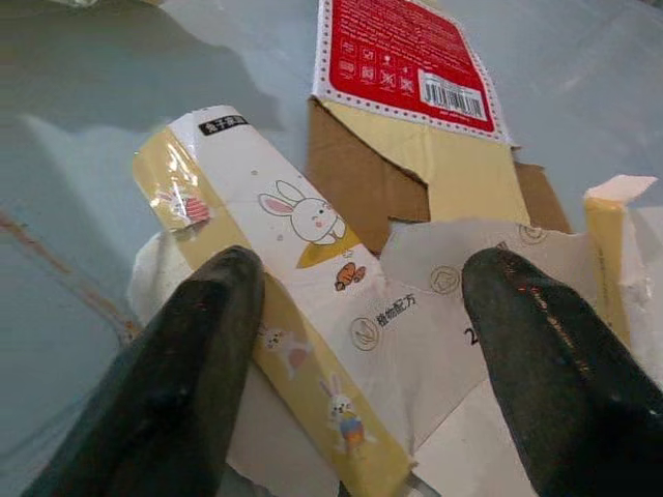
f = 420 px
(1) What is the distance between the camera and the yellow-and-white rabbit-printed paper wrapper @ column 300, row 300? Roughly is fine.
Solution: 11 cm
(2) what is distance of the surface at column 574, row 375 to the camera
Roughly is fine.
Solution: 6 cm
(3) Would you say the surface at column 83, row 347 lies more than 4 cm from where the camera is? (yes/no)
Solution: Yes
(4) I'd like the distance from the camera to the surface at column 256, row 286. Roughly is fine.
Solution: 10 cm
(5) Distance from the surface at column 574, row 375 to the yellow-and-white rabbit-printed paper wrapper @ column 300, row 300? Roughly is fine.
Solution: 6 cm
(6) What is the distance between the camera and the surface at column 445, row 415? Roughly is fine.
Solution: 10 cm
